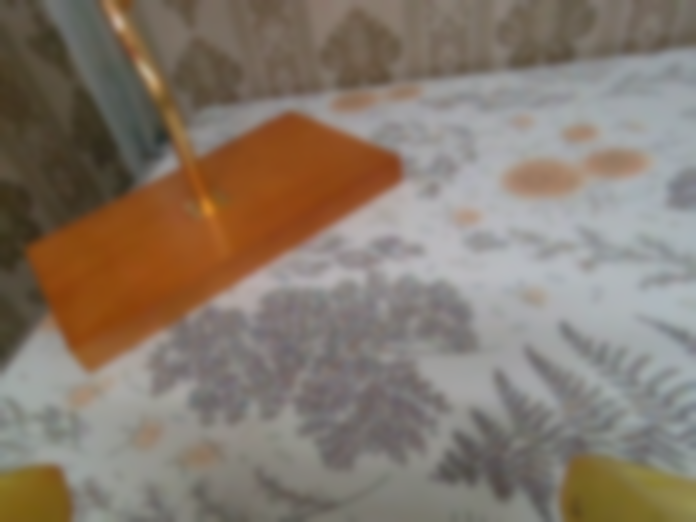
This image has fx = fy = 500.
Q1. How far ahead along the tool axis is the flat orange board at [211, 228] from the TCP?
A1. That'd be 0.206 m.

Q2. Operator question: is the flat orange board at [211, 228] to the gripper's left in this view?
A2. Yes.

